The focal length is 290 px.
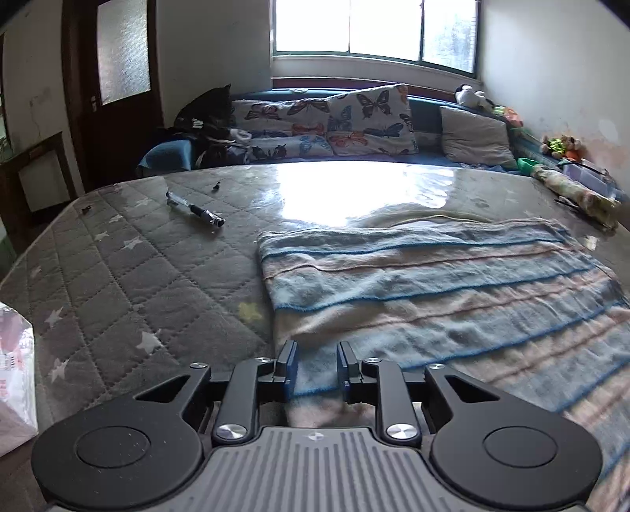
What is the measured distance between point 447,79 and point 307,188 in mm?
2807

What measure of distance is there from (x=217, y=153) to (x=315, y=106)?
697 mm

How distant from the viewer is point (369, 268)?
244 mm

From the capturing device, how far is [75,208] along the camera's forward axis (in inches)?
14.39

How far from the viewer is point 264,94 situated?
1559 mm

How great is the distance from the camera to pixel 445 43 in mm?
1989

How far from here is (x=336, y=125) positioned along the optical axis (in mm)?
1597

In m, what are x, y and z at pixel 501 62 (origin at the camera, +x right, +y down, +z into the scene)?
(1.730, -2.018, 1.775)

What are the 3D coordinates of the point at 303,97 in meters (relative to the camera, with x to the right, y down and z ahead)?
(-0.093, -1.123, 1.590)

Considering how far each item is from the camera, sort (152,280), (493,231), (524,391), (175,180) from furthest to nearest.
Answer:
(175,180) → (493,231) → (152,280) → (524,391)

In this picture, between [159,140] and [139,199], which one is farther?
[159,140]

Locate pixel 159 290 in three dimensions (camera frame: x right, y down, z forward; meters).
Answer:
(-0.133, 0.012, 0.220)

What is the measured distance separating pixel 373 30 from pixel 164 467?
3.016 m

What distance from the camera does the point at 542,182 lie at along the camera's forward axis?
506mm

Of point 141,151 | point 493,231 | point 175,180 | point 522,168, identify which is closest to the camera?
point 493,231

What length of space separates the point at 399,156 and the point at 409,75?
124.8 cm

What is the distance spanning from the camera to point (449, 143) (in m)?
1.718

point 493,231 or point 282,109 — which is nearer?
point 493,231

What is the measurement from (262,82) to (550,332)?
2012 millimetres

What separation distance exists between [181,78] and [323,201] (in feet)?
6.181

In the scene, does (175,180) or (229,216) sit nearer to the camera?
(229,216)

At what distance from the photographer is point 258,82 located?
5.205ft

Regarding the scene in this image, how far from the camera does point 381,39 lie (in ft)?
6.532
